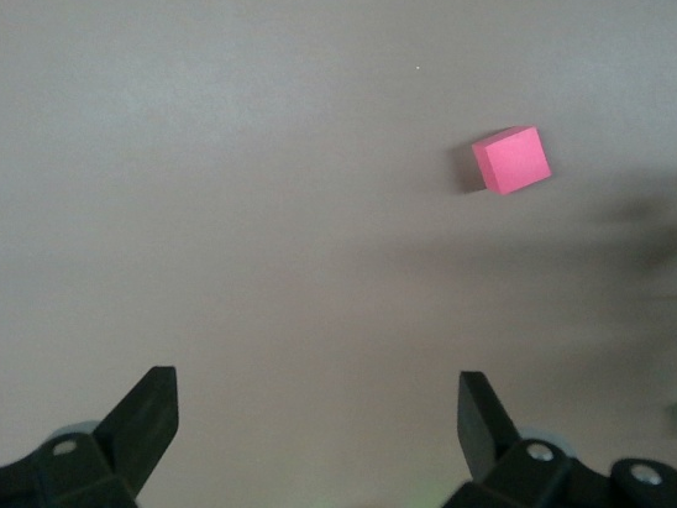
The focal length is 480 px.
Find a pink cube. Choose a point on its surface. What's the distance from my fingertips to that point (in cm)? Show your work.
Where the fingertips would meet: at (318, 397), depth ≈ 16.4 cm
Pink cube: at (510, 156), depth ≈ 53.1 cm
Forward = object depth - fingertip depth = 53.1 - 16.4 = 36.7 cm
Right of the fingertips ≈ 19.0 cm
Down from the fingertips ≈ -12.9 cm
Straight-line distance = √(forward² + right² + down²) = √(36.7² + 19.0² + (-12.9)²) = 43.3 cm
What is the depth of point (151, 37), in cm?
56.8
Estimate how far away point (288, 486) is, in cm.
67.9
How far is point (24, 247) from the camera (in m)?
0.618
